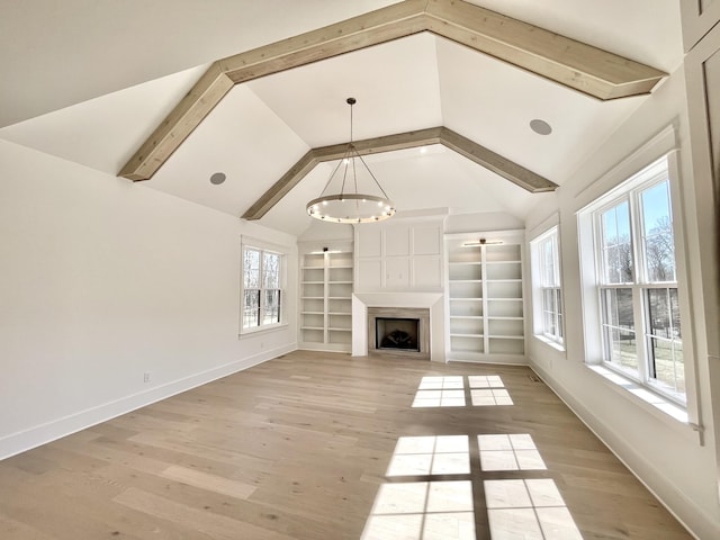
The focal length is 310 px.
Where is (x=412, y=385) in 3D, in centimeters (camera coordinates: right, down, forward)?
(79, 174, 476)

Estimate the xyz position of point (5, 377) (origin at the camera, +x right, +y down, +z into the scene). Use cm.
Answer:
(-311, 94, 276)

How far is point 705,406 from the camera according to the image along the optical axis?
5.70 ft

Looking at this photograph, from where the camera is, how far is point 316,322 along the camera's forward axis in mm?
7664

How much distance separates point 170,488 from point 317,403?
1928mm

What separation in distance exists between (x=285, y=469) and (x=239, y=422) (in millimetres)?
1161

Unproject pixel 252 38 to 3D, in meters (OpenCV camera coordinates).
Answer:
(-0.69, -1.49, 2.03)

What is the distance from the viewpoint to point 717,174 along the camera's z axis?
1.04 m

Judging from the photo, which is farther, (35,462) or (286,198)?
(286,198)

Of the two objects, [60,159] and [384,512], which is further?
[60,159]

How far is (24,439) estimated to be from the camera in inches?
112

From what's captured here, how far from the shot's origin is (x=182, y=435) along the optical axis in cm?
310

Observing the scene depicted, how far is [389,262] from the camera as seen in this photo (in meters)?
6.75

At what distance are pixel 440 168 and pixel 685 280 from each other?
4355 millimetres

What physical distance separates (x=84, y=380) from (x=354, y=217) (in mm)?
3597

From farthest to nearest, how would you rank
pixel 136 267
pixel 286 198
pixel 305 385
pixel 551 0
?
1. pixel 286 198
2. pixel 305 385
3. pixel 136 267
4. pixel 551 0

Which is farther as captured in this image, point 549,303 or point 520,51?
point 549,303

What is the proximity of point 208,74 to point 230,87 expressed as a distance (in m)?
0.21

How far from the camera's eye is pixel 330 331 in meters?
7.50

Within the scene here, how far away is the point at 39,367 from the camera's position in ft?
9.80

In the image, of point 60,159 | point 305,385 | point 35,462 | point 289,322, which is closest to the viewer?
point 35,462

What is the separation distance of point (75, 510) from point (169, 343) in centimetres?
245

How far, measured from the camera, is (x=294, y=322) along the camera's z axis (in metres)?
7.51
